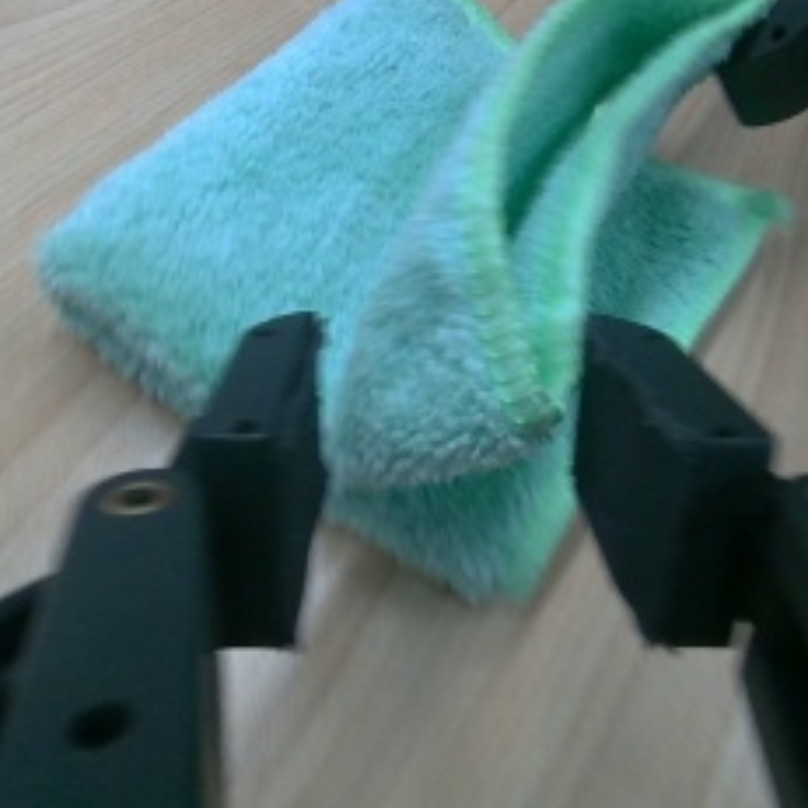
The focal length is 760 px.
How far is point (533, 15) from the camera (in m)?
0.23
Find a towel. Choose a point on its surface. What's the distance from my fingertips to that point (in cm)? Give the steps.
Where the fingertips would meet: at (471, 432), depth ≈ 11.2 cm
Towel: at (274, 197), depth ≈ 15.7 cm
Ahead = object depth − fingertip depth = 15.7 − 11.2 = 4.5 cm
Right of the fingertips ≈ -3.6 cm
Down from the fingertips ≈ -4.6 cm
Straight-line distance = √(ahead² + right² + down²) = √(4.5² + (-3.6)² + (-4.6)²) = 7.4 cm
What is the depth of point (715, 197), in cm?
19.1
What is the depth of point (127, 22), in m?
0.21
